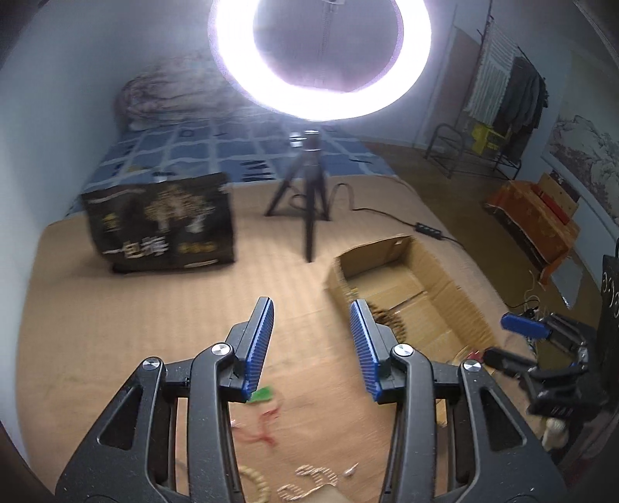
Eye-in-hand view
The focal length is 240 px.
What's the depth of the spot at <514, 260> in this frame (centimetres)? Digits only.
103.1
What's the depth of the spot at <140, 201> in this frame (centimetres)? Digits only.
25.1
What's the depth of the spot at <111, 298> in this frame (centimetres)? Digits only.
26.6
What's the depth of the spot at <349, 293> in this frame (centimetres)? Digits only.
27.6
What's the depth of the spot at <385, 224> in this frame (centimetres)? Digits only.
49.1
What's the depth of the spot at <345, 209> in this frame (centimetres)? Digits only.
50.7
